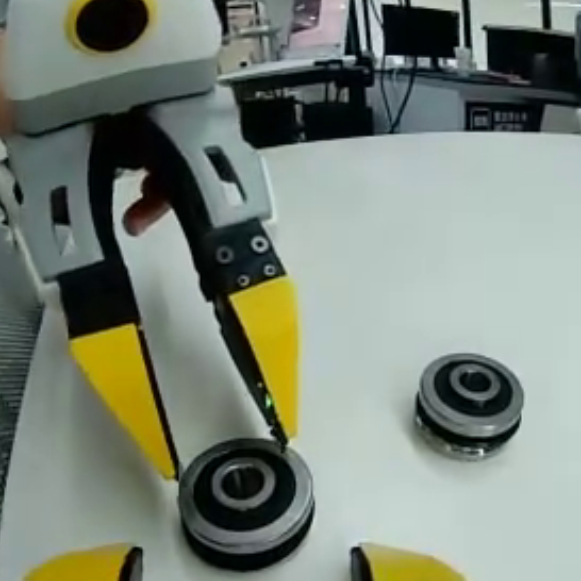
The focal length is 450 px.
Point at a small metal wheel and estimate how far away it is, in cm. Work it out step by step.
Pixel: (247, 505)
Edge pixels: (179, 504), (313, 504)
Apparent size = 313 - 179 = 134 px
Real size ~ 4.0 cm
Distance from the camera = focal length * real size / apparent size = 450 * 4.0 / 134 = 13.4 cm
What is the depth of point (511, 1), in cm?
221.8
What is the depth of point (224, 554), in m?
0.119
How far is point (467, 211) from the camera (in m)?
0.332
